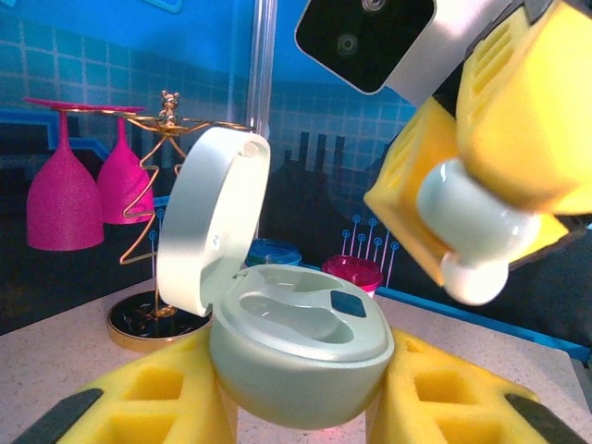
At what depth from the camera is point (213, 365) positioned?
7.2cm

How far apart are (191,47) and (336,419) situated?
2.364ft

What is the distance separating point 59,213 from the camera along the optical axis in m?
0.41

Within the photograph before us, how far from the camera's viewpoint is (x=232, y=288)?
85mm

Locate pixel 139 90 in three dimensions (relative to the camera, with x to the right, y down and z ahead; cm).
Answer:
(-25.7, -21.5, 58.7)

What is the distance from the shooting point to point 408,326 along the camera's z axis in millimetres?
612

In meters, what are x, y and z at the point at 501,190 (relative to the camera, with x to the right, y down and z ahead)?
(0.034, -0.005, 0.058)

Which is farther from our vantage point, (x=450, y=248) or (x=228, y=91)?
(x=228, y=91)

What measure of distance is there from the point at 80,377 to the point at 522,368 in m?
0.60

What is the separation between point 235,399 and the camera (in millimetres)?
70

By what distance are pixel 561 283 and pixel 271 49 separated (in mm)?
742

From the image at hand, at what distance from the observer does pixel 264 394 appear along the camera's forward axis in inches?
2.55

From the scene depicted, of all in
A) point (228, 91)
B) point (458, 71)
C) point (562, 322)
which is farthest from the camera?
point (228, 91)

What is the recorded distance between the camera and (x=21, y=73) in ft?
1.45

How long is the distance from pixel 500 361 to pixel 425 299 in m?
0.22

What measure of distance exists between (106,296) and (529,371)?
674mm

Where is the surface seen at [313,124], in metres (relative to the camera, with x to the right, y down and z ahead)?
(0.038, -0.214, 0.796)

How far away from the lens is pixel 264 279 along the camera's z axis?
0.09 meters

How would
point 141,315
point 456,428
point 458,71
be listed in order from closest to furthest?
point 456,428 → point 458,71 → point 141,315

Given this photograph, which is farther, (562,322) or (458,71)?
(562,322)

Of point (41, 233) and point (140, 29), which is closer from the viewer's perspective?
point (41, 233)

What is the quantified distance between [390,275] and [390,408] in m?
0.74

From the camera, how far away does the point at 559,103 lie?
0.192ft
